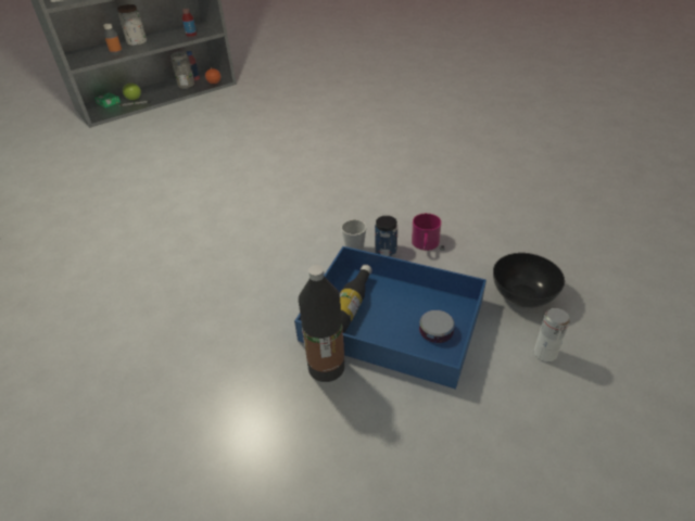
the can at 437,327 distance to camera (feet) = 4.1
the spot at pixel 548,277 depth from viewpoint (feet) = 4.5
camera range to the spot at pixel 413,288 (feet) = 4.6
direct distance the bottle at 353,296–the can at 437,327 (feet) = 0.7
depth to the jar at 386,236 (feet) = 4.8
the bottle at 353,296 depth (from camera) (feet) = 4.3
the spot at pixel 623,517 observed depth (feet) = 3.1
